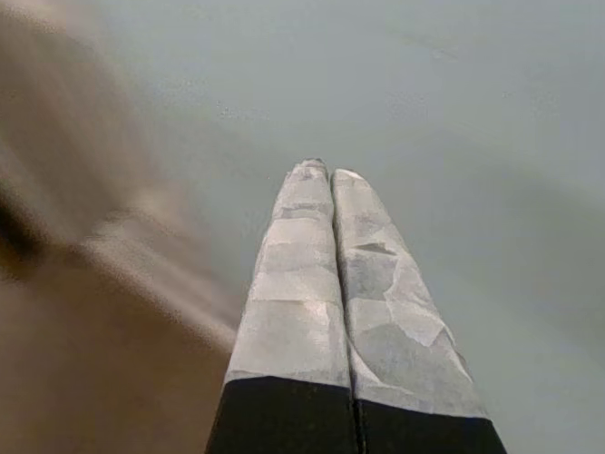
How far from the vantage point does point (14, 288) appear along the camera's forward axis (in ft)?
3.622

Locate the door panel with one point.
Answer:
(550,69)

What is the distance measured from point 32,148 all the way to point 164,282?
31.5cm

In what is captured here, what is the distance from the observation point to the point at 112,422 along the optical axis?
0.947 meters

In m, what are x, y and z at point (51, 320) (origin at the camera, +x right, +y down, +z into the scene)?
(-0.469, 0.173, 1.061)

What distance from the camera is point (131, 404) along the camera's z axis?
3.148 feet

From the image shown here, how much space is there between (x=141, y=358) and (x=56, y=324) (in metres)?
0.189

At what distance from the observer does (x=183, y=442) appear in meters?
0.920

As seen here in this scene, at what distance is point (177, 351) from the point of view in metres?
1.001

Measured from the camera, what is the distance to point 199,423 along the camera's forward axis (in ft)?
3.061

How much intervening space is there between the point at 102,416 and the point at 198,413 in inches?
6.47

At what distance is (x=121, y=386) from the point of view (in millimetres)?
978

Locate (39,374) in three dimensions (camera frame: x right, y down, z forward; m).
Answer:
(-0.466, 0.260, 1.006)

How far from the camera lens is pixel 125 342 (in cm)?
101.9

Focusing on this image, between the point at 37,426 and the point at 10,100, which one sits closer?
the point at 10,100

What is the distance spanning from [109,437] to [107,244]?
0.329m
